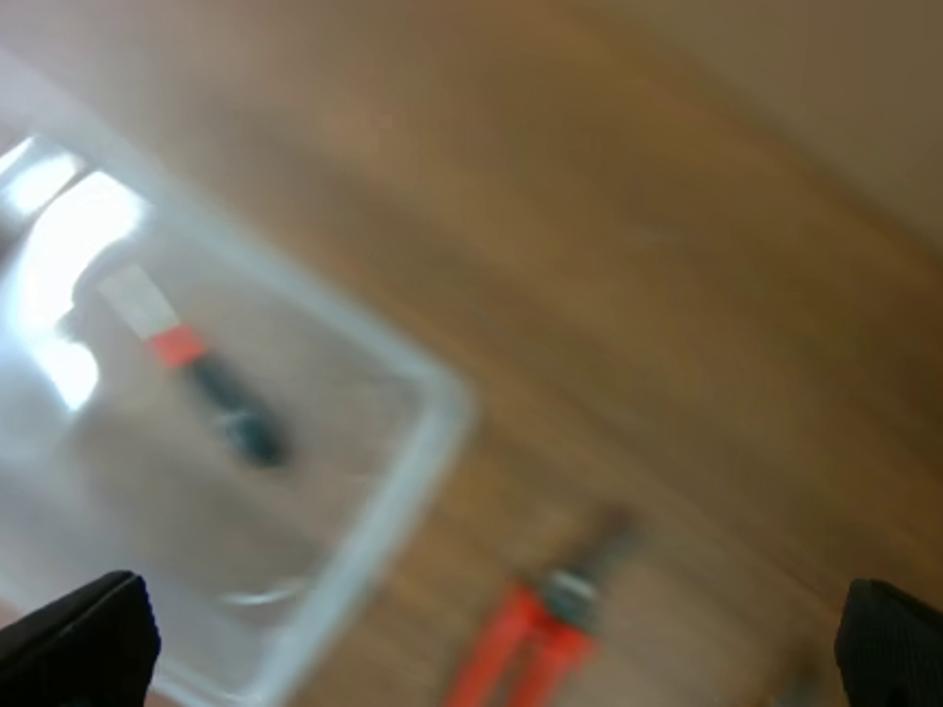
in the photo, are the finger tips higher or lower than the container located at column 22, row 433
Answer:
lower
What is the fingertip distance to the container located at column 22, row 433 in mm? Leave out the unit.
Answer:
402
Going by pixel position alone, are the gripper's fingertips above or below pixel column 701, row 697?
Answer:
above
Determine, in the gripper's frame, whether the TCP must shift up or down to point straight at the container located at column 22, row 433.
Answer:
down
